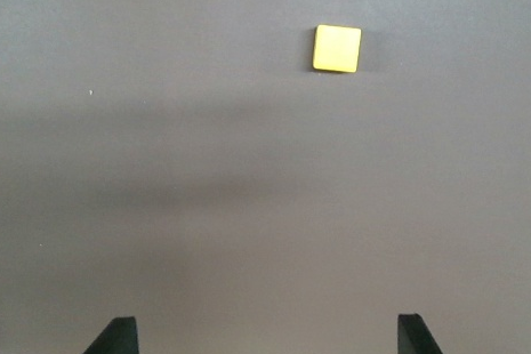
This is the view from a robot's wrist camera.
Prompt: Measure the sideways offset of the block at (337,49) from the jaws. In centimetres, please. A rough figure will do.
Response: 6 centimetres right, approximately.

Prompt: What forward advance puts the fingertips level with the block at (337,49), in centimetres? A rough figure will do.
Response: Roughly 38 centimetres.

